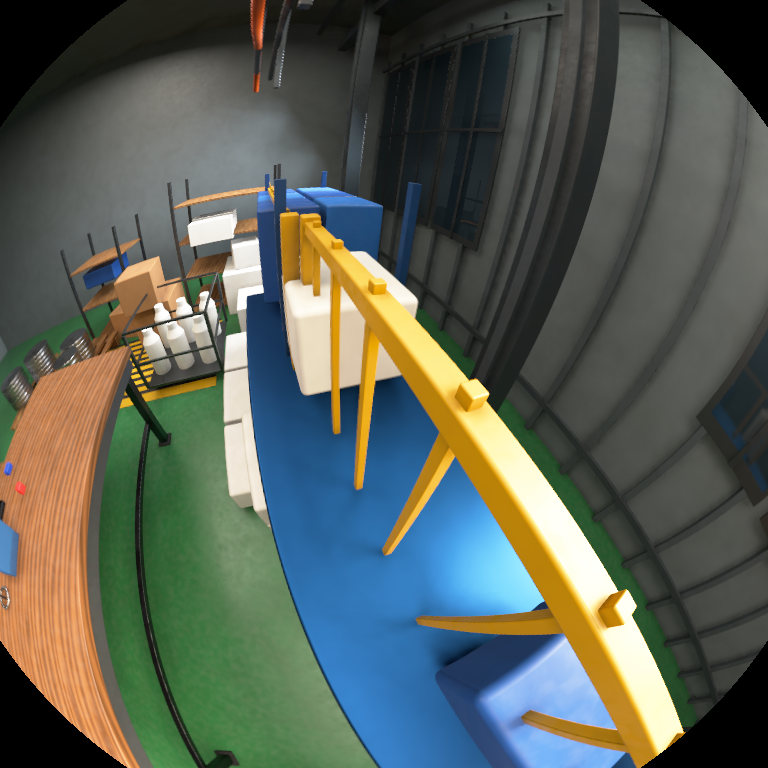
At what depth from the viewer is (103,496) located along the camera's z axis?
1245 mm

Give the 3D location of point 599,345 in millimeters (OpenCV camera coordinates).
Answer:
(1514, -271, 1535)

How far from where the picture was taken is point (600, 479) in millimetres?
1553

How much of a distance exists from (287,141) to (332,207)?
3.930 m

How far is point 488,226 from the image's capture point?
220.9 cm

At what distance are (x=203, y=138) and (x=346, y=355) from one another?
481.6 centimetres

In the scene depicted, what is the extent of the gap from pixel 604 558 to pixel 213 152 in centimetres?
671.7

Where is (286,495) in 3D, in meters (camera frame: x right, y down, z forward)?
(-0.252, 0.288, 0.649)

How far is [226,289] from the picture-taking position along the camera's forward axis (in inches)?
112.48

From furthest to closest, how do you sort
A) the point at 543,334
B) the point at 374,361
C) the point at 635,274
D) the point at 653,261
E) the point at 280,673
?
the point at 543,334, the point at 635,274, the point at 653,261, the point at 280,673, the point at 374,361

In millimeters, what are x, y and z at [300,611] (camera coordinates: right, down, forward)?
(-182, 496, 445)

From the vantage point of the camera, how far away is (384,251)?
4311mm

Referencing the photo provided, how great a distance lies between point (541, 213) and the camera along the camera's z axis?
2.629 feet

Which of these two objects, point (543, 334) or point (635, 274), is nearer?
point (635, 274)

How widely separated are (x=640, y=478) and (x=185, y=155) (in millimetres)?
6541

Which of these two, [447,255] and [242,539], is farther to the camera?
[447,255]

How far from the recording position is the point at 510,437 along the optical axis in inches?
7.35

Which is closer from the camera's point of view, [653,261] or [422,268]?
[653,261]

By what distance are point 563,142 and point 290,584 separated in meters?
1.567

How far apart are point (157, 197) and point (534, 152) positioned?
511.8 centimetres

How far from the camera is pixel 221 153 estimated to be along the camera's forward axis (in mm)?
2732

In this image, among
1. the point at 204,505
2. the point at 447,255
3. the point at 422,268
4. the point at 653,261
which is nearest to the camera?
the point at 653,261

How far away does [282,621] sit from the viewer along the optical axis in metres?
1.064
